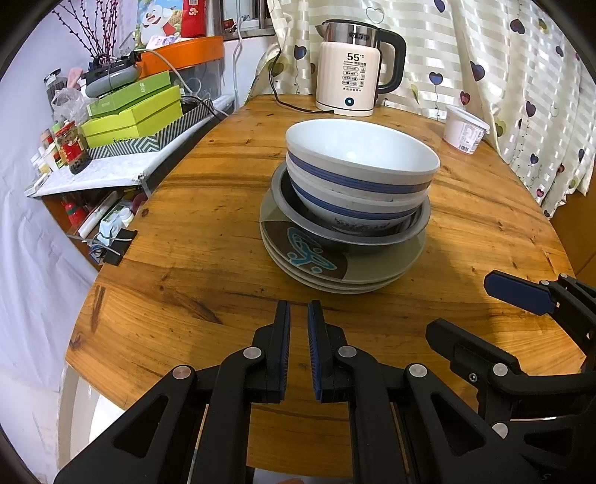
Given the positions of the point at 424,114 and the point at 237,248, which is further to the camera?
the point at 424,114

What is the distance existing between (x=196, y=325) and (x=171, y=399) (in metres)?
0.12

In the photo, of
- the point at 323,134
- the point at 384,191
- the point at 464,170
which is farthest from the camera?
the point at 464,170

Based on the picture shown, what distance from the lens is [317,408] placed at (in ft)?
0.42

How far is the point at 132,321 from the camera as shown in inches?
6.29

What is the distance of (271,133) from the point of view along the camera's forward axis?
1.200 ft

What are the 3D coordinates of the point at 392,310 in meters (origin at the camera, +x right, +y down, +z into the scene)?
(0.080, 0.050, 0.173)

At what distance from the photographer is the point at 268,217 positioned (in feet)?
0.62

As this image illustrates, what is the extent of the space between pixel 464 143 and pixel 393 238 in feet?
1.50

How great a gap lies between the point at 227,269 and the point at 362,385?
16.1 cm

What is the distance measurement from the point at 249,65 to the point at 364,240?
2.358 ft

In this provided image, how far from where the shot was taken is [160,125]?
0.37 metres

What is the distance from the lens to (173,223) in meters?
0.23

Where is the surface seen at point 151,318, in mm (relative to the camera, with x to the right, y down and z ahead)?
(-126, 60, 164)

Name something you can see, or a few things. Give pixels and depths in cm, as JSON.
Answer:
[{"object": "white tub", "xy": [465, 128], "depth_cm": 34.1}, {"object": "dark grey bowl", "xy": [350, 239], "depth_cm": 13.2}, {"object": "cream electric kettle", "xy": [350, 75], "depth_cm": 37.0}, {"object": "round wooden table", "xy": [186, 242], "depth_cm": 21.5}]

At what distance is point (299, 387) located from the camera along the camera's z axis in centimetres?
13.8

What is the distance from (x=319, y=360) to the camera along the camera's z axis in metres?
0.07
